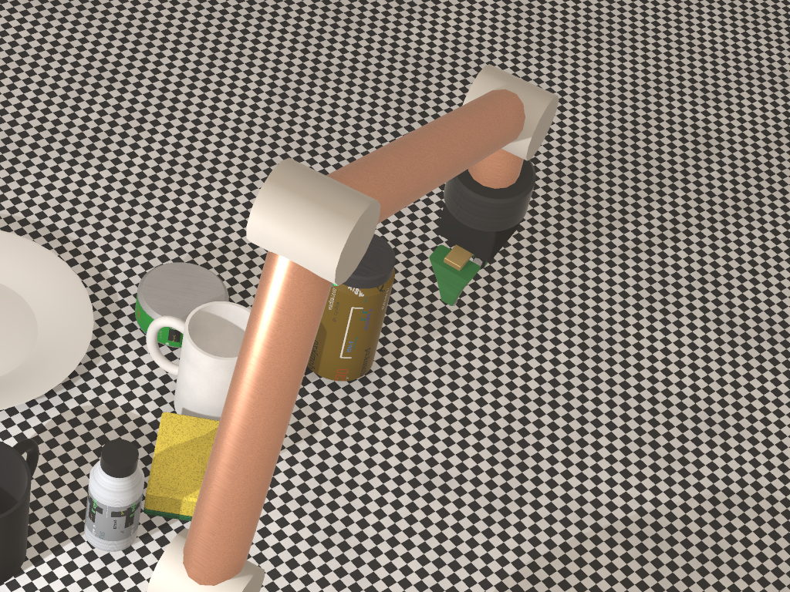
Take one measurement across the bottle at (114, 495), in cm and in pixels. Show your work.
True span ≈ 4.3 cm
Endpoints: (88, 492), (141, 498)
Apparent span = √((141 - 88)² + (498 - 492)²) = 53 px
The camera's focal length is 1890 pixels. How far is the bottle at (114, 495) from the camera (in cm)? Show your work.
Depth = focal length · true span / apparent span = 1890 · 4.3 / 53 = 153.3 cm
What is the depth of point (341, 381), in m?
1.74
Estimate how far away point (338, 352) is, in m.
1.72
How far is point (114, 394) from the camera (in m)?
1.69
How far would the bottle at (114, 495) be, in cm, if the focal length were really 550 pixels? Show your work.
Depth = focal length · true span / apparent span = 550 · 4.3 / 53 = 44.6 cm
